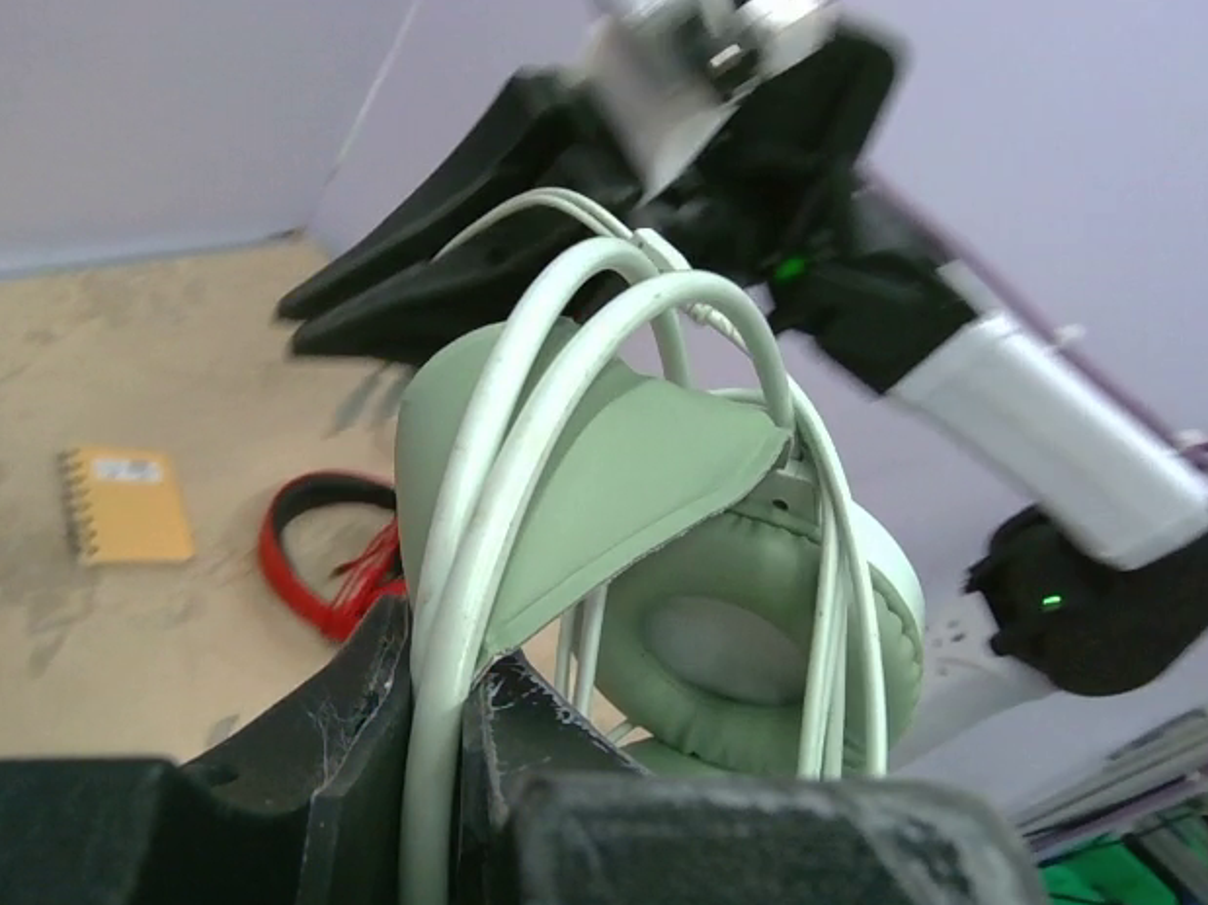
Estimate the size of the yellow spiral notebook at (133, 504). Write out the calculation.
Real size ≈ 8.1 cm
Edge pixels: (70, 506), (183, 503)
Size in pixels = √((183 - 70)² + (506 - 503)²) = 113 px
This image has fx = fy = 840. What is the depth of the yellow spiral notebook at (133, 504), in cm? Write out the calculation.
Depth = focal length × real size / size in pixels = 840 × 8.1 / 113 = 60.2 cm
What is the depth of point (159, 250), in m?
0.870
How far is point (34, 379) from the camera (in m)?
0.673
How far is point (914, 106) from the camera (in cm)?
68.9
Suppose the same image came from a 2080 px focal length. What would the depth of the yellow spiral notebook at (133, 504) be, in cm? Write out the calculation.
Depth = focal length × real size / size in pixels = 2080 × 8.1 / 113 = 149.1 cm
